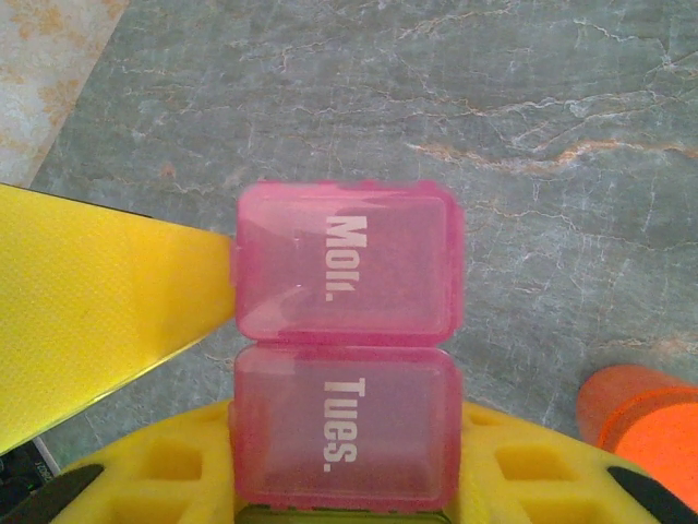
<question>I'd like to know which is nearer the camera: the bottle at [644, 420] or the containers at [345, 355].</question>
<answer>The containers.</answer>
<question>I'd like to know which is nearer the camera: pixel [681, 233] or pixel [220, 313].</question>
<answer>Pixel [220, 313].</answer>
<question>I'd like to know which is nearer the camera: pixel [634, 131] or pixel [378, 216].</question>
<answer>Pixel [378, 216].</answer>
